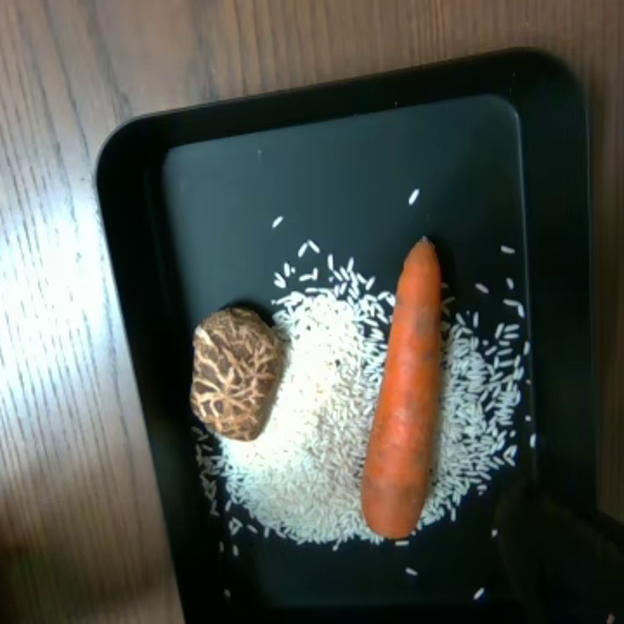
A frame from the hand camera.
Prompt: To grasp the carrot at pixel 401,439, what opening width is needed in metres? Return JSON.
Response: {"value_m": 0.025}

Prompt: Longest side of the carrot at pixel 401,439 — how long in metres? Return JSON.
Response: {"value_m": 0.132}

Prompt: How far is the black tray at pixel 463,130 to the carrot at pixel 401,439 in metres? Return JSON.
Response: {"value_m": 0.136}

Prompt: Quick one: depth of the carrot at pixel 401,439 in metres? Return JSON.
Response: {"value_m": 0.248}

